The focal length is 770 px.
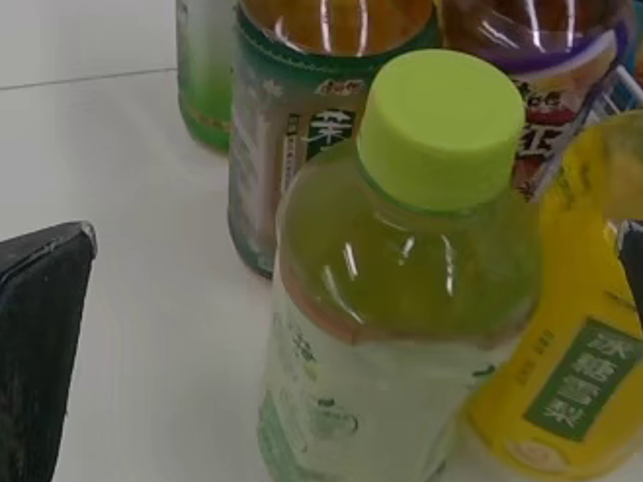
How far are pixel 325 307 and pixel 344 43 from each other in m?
0.08

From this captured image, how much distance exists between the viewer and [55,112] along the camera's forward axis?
0.34 metres

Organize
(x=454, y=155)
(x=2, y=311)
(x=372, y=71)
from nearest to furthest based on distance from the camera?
(x=2, y=311) < (x=454, y=155) < (x=372, y=71)

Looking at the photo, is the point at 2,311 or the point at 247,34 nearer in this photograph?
the point at 2,311

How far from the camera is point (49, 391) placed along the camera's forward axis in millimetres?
85

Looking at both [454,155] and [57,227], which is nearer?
[57,227]

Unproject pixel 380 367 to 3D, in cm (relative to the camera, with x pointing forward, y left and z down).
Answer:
(17.0, -1.3, 2.7)

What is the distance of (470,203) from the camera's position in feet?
0.48

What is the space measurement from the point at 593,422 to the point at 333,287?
0.339 ft

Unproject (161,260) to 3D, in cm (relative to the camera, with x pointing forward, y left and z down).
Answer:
(29.1, 6.1, 0.7)

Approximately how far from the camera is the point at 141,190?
31.3cm

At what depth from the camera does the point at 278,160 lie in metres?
0.24

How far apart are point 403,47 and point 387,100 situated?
3.04 inches

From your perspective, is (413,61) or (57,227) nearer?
(57,227)

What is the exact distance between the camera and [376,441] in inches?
7.81

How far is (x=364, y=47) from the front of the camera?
20.8 cm

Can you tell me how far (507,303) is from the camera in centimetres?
16.3

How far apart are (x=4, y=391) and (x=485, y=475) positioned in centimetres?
20.7

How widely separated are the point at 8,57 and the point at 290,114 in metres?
0.20

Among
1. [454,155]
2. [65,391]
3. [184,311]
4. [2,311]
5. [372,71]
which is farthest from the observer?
[184,311]

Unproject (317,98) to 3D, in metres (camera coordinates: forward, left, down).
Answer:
(0.219, 0.001, -0.041)

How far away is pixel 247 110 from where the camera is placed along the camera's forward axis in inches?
9.21

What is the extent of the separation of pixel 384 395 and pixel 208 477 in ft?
0.29
